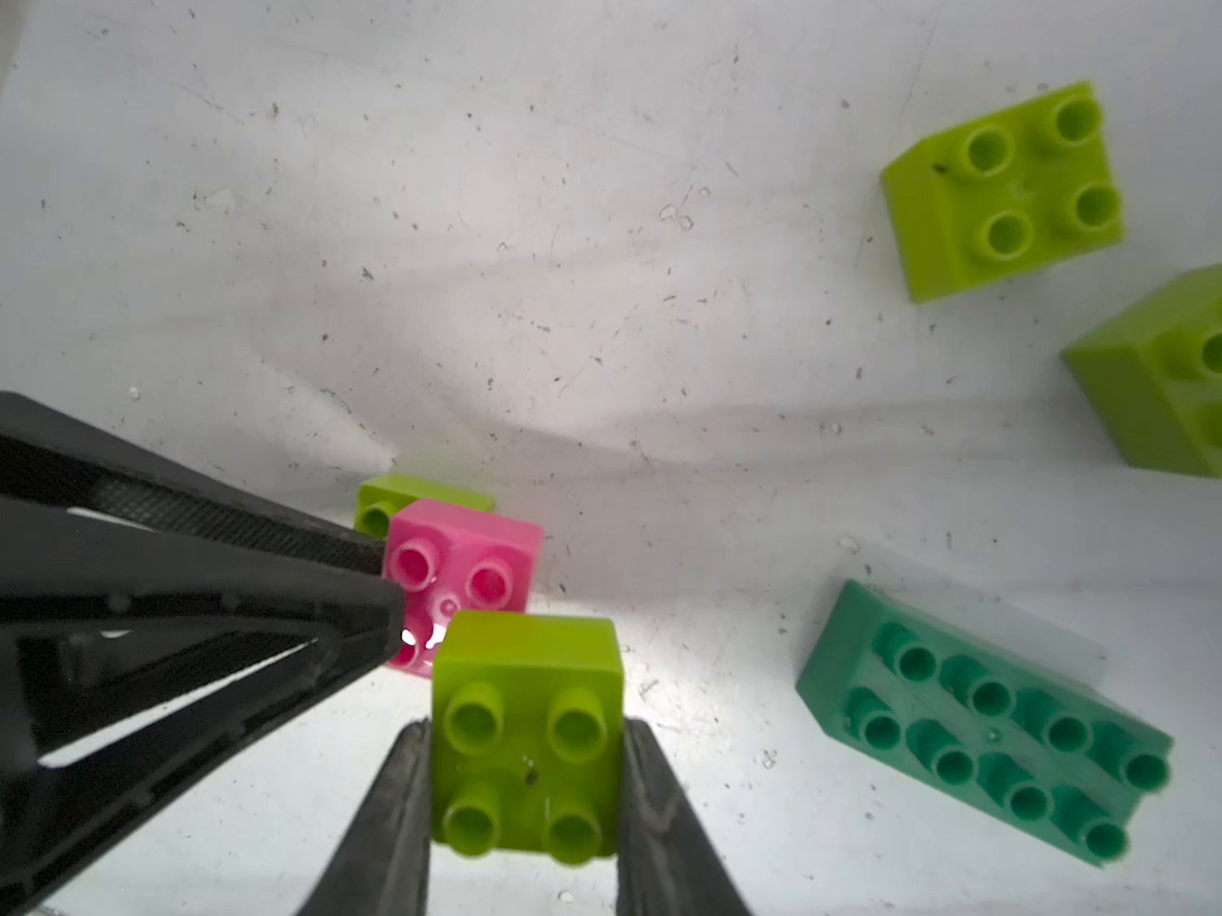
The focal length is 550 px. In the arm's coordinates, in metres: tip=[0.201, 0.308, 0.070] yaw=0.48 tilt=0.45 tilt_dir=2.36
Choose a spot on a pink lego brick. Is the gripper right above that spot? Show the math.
Pink lego brick: pixel (458, 553)
Where the gripper would land: (535, 751)
Gap right in the image ≈ -0.018 m
Gap up in the image ≈ 0.028 m
Image right, in the arm's axes = (cos(yaw), sin(yaw)) = (cos(0.48), sin(0.48)) = (0.887, 0.462)
Image up, in the arm's axes = (-sin(yaw), cos(yaw)) = (-0.462, 0.887)
Move = gap right · image right + gap up · image up = -0.018 · (0.887, 0.462) + 0.028 · (-0.462, 0.887) = (-0.029, 0.017) m
Goal = tip + move = (0.201, 0.308) + (-0.029, 0.017) = (0.172, 0.325) m
Length of the move = √((-0.029)² + 0.017²) = 0.034 m
Lined up (within 0.02 m)? 0.034 ≥ 0.02, so no
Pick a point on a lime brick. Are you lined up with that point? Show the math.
Lime brick: pixel (529, 676)
Where the gripper would land: (535, 751)
Gap right in the image ≈ 0.000 m
Gap up in the image ≈ 0.016 m
Image right, in the arm's axes = (cos(yaw), sin(yaw)) = (cos(0.48), sin(0.48)) = (0.887, 0.462)
Image up, in the arm's axes = (-sin(yaw), cos(yaw)) = (-0.462, 0.887)
Move = gap right · image right + gap up · image up = 0.000 · (0.887, 0.462) + 0.016 · (-0.462, 0.887) = (-0.007, 0.014) m
Goal = tip + move = (0.201, 0.308) + (-0.007, 0.014) = (0.194, 0.322) m
Length of the move = √((-0.007)² + 0.014²) = 0.016 m
Lined up (within 0.02 m)? 0.016 < 0.02, so yes
